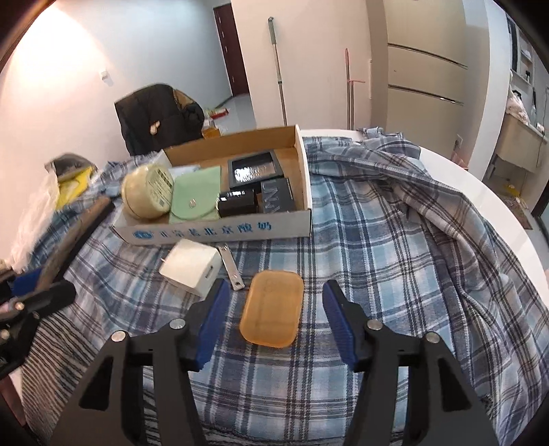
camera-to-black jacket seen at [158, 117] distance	1154 mm
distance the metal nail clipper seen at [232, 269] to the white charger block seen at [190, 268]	39 mm
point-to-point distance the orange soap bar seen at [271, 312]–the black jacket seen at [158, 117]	1542 mm
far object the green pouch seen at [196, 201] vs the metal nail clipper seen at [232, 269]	the green pouch
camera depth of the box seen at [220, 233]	207 mm
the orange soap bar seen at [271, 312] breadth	39 mm
